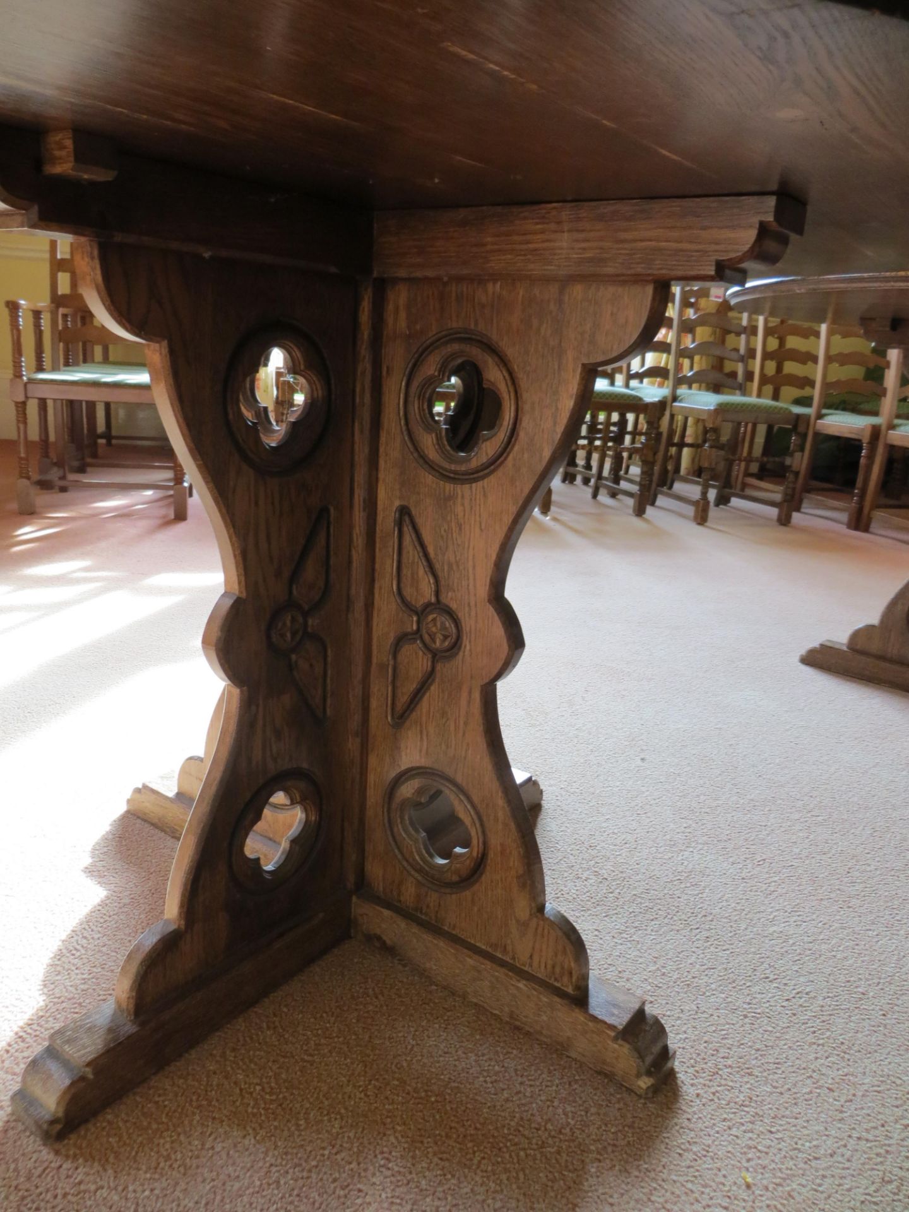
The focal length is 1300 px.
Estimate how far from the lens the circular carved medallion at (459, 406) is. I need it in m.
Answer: 1.379 metres
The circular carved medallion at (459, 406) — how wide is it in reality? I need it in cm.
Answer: 12.2 centimetres
